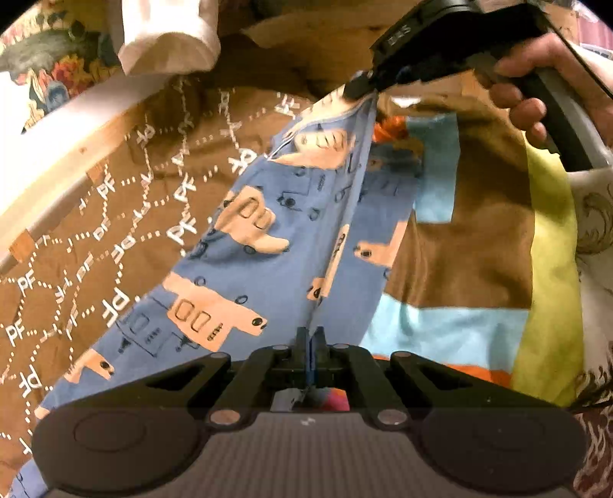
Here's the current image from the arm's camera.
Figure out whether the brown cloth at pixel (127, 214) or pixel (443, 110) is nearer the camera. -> Pixel (443, 110)
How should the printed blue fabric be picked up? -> Pinch a fold and lift gently
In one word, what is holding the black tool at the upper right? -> Hand
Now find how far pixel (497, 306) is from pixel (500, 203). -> 8.5 centimeters
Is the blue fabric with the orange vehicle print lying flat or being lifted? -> Part of it is pulled up into a raised fold near the top.
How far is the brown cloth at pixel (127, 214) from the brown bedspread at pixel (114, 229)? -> 2.8 centimeters
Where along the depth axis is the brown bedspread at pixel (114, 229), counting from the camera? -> 30.1 centimeters
